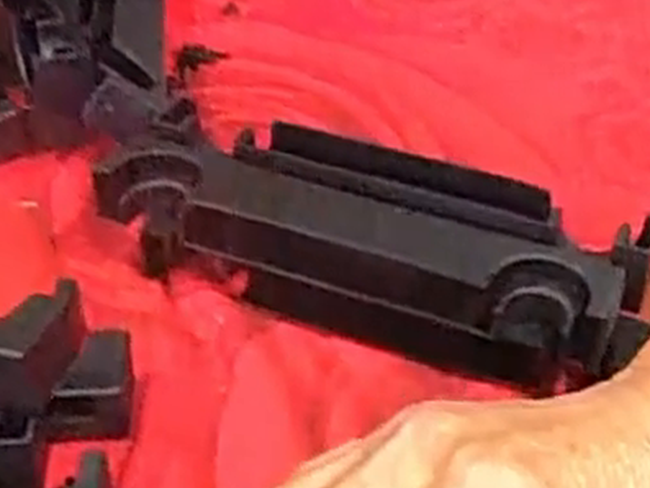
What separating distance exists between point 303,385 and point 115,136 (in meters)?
0.167

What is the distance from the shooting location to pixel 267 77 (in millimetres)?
597

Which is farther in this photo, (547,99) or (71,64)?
(547,99)

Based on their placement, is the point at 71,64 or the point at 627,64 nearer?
the point at 71,64

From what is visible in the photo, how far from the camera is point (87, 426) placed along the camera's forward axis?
15.23 inches

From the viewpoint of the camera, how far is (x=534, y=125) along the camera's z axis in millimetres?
563

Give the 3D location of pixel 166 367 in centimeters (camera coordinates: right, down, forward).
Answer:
(-5.6, 4.3, 41.2)

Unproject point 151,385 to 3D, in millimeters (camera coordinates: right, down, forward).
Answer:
(-60, 49, 405)

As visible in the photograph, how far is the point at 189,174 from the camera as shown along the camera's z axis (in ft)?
1.449

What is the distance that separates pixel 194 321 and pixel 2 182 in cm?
13.2

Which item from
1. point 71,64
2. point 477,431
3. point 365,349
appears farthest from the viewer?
point 71,64

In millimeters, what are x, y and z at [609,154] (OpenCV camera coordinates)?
(135, -42, 544)

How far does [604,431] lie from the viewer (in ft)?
0.970

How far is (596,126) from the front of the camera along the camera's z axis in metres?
0.563

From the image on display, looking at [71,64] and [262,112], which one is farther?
[262,112]

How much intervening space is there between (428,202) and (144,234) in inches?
4.46

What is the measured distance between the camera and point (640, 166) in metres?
0.537

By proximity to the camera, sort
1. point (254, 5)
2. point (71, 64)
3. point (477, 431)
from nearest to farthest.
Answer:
point (477, 431) < point (71, 64) < point (254, 5)

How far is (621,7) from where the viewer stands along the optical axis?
2.184ft

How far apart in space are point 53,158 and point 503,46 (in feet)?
0.833

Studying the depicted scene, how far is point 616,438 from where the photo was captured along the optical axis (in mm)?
294

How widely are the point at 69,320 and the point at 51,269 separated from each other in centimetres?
6.3
